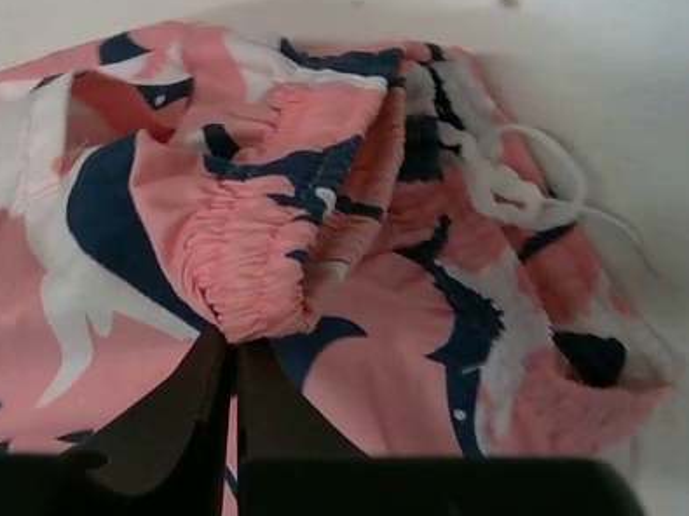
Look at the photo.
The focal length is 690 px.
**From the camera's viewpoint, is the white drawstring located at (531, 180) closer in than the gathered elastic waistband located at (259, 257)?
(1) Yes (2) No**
(2) No

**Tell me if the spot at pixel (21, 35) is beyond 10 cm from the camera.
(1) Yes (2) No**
(1) Yes

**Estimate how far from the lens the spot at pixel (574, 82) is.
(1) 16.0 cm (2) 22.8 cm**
(2) 22.8 cm

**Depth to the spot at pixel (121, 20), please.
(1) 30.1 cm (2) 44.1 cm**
(1) 30.1 cm

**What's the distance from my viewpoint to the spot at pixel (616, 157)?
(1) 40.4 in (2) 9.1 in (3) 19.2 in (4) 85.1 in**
(2) 9.1 in

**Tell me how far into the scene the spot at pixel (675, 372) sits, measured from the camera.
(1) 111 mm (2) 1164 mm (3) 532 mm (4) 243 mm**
(4) 243 mm

